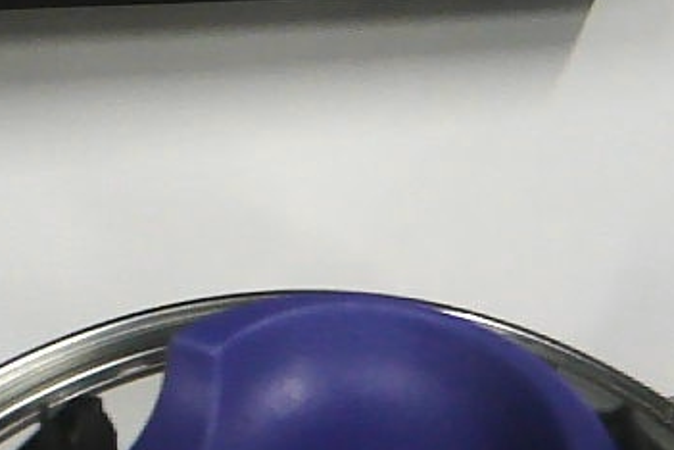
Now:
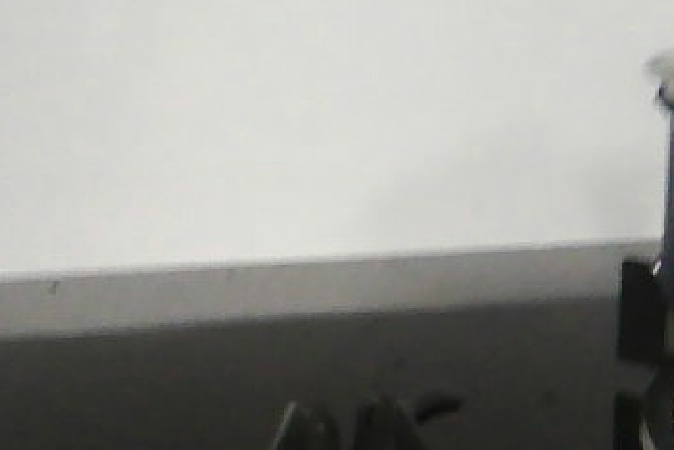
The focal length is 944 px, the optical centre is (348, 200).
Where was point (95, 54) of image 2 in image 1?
out of view
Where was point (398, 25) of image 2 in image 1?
out of view
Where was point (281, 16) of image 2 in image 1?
out of view
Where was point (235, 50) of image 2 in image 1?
out of view
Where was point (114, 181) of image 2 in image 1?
out of view
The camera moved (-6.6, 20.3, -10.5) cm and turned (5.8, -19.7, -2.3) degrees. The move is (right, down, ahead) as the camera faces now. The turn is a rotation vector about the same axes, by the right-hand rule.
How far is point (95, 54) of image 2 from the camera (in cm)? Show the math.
Match in image 1: out of view, so can't triangulate
Depth by eye ~ 53.4 cm
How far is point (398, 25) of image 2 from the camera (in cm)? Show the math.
Match in image 1: out of view, so can't triangulate
Depth by eye ~ 55.0 cm
